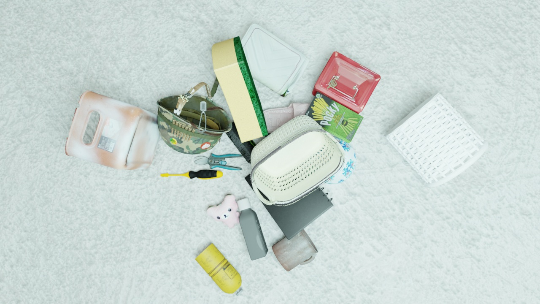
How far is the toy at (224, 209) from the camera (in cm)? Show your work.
Edge pixels: (208, 214), (234, 196)
Real span across the view ≈ 9.6 cm
Span in the image = √((234 − 208)² + (214 − 196)²) = 32 px
Focal length ≈ 390 px
Distance = focal length × real span ÷ span in the image = 390 × 9.6 ÷ 32 = 117.0 cm
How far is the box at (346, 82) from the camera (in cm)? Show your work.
Edge pixels: (322, 70), (370, 97)
Real span across the view ≈ 15.8 cm
Span in the image = √((370 − 322)² + (97 − 70)²) = 55 px
Distance = focal length × real span ÷ span in the image = 390 × 15.8 ÷ 55 = 112.0 cm
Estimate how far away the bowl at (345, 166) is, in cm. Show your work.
Edge pixels: (340, 138), (330, 184)
Real span across the view ≈ 13.7 cm
Span in the image = √((340 − 330)² + (184 − 138)²) = 47 px
Distance = focal length × real span ÷ span in the image = 390 × 13.7 ÷ 47 = 113.7 cm
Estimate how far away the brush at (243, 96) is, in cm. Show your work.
Edge pixels: (222, 41), (254, 139)
Real span across the view ≈ 28.1 cm
Span in the image = √((254 − 222)² + (139 − 41)²) = 103 px
Distance = focal length × real span ÷ span in the image = 390 × 28.1 ÷ 103 = 106.4 cm
